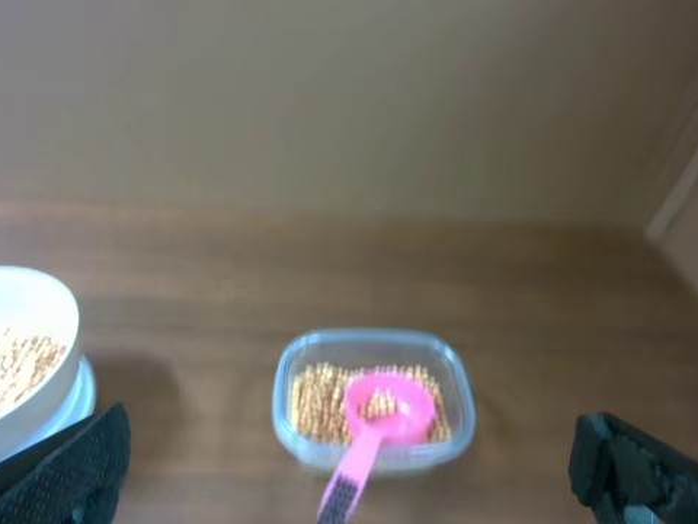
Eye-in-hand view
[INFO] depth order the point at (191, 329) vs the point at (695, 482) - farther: point at (191, 329)
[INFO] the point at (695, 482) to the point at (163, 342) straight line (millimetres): 490
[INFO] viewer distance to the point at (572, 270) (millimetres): 645
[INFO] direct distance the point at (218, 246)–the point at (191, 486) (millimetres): 309
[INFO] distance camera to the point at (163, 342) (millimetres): 489
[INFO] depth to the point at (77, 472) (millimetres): 78
